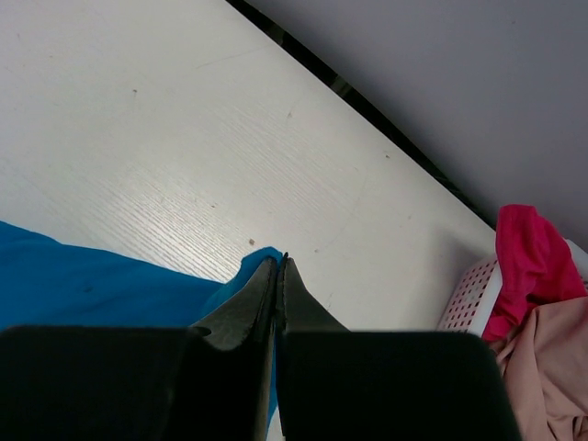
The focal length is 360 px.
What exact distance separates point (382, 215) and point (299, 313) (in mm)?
368

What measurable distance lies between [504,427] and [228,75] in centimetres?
44.8

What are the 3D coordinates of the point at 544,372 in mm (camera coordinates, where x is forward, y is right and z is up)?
(336, 236, -138)

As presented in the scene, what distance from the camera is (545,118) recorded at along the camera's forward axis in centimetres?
33.0

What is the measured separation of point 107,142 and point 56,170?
55 millimetres

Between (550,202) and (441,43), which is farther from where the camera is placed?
(550,202)

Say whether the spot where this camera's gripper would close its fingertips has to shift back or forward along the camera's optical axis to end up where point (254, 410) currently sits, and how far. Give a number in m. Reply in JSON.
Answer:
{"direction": "back", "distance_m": 0.084}

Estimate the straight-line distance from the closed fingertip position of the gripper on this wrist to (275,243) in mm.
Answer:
246

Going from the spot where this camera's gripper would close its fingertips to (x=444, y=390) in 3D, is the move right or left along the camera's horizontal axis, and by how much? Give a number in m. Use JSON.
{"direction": "right", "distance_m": 0.019}

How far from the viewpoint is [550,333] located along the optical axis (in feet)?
1.135

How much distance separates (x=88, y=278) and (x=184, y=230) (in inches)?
3.87

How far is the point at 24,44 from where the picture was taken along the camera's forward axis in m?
0.368

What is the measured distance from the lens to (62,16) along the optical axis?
38.4cm

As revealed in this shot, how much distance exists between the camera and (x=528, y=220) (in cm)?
33.0

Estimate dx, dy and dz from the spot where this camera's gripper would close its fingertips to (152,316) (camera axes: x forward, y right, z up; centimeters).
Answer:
(19.4, -12.9, -7.0)

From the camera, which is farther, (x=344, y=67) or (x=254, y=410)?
(x=344, y=67)

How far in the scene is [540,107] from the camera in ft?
1.068

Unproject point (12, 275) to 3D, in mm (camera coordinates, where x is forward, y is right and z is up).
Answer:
(320, -253, -44)

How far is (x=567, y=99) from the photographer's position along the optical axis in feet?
1.000

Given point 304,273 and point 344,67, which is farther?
point 344,67

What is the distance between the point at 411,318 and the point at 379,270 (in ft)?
0.218

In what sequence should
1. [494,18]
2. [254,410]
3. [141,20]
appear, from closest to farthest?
[254,410] < [494,18] < [141,20]

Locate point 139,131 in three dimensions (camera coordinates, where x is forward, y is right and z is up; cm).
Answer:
(38.1, -16.5, 10.0)

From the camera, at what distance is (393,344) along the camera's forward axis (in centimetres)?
3.3

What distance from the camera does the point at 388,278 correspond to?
42.2cm

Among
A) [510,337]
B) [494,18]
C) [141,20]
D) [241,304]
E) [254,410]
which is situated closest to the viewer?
[254,410]
